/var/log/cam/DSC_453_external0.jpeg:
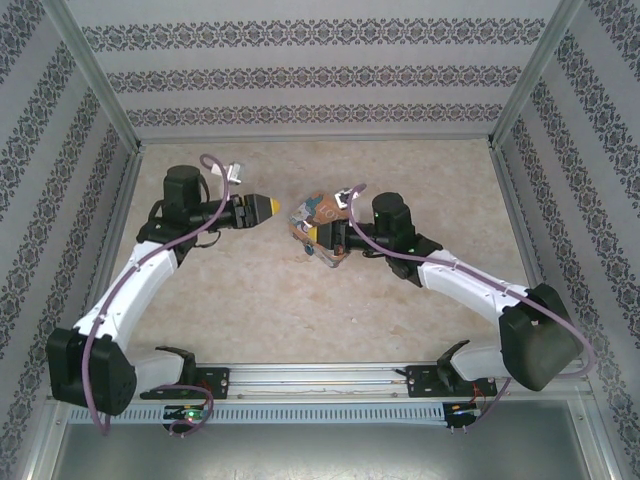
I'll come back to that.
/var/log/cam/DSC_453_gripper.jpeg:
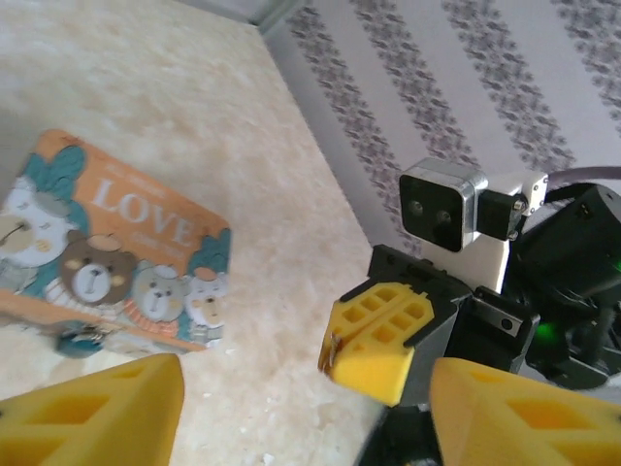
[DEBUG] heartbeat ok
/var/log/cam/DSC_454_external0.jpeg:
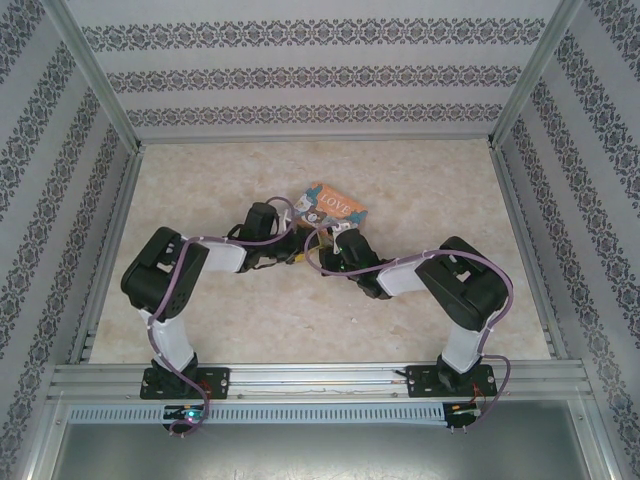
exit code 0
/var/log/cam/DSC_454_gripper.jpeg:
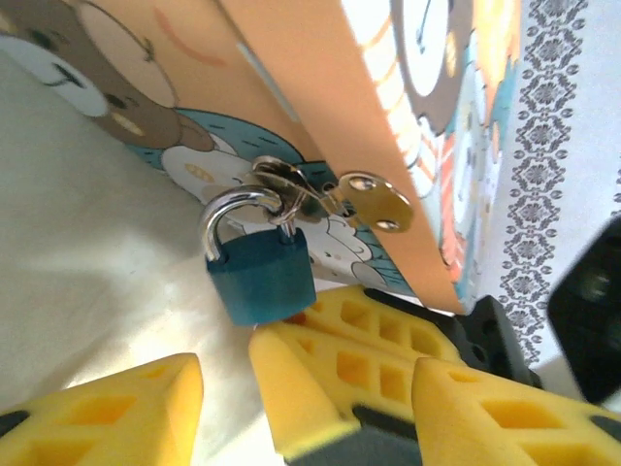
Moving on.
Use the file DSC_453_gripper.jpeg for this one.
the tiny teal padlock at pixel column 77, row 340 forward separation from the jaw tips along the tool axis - 6 in
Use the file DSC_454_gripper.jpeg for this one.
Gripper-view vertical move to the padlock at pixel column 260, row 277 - up
